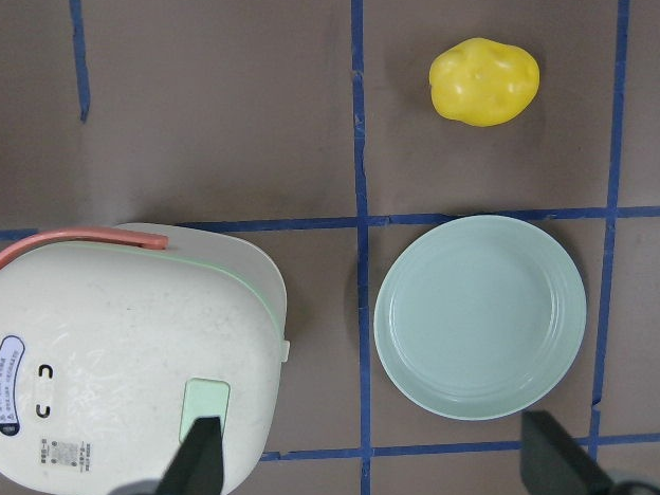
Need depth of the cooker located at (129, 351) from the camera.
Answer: 285 mm.
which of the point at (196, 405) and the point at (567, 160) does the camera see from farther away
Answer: The point at (567, 160).
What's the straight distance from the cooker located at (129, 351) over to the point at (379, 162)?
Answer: 269 mm.
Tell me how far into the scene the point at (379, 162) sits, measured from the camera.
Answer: 449 mm.
